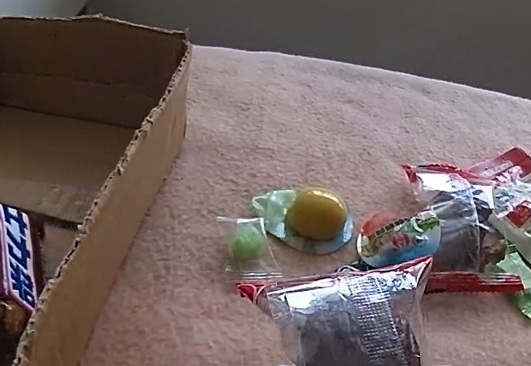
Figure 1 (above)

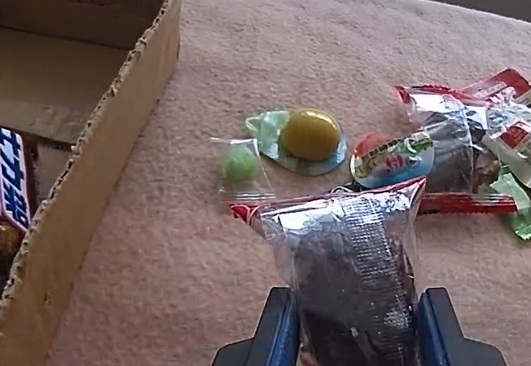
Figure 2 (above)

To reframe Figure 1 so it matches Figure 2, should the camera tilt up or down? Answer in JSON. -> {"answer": "down"}
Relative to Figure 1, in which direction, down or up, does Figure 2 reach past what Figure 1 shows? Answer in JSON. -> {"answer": "down"}
